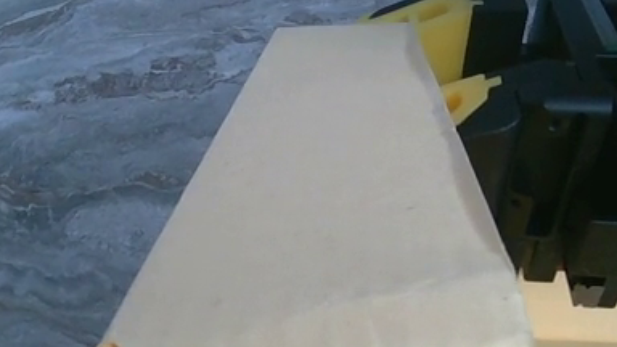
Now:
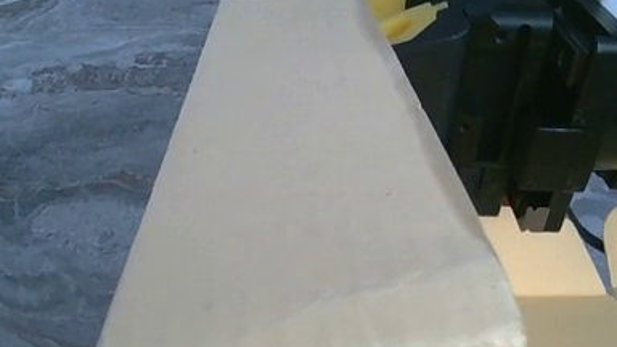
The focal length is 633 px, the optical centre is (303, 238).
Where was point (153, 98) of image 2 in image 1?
[171, 102]
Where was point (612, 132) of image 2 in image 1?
moved
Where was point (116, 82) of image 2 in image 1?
[134, 89]
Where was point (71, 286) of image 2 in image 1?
[107, 284]
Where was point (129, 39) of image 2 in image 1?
[143, 46]
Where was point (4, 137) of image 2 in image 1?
[32, 147]
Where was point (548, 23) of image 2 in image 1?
moved
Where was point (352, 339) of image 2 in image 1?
moved
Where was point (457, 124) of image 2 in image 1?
moved
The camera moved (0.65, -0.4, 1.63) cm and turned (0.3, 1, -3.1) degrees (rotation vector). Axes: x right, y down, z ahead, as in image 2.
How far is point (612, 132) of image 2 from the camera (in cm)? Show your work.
Match in image 1: it moved, so can't triangulate
Depth by eye ≈ 18.1 cm
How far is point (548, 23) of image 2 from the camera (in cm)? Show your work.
Match in image 1: it moved, so can't triangulate
Depth by eye ≈ 15.4 cm
